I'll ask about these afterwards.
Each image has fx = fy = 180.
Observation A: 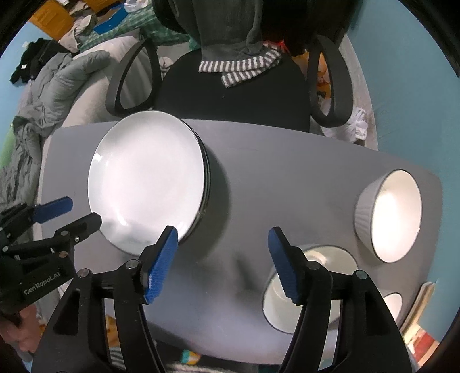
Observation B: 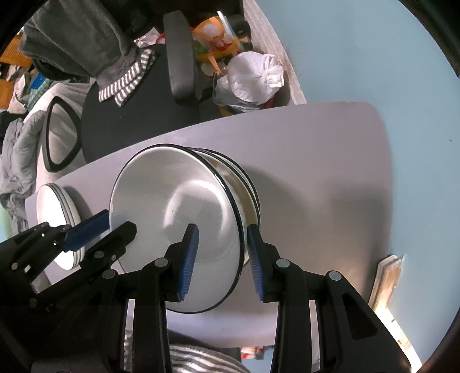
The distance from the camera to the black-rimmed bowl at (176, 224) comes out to 15.6 centimeters.
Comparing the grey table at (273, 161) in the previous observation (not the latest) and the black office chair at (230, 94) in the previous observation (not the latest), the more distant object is the black office chair.
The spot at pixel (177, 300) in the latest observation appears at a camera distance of 6.6 centimeters.
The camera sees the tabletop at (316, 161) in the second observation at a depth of 18.4 centimeters.
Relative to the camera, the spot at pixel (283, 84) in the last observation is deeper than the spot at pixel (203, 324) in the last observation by 26.9 centimeters.
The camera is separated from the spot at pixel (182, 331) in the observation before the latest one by 21.6 centimeters.
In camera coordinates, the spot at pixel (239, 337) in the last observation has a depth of 23.0 centimeters.
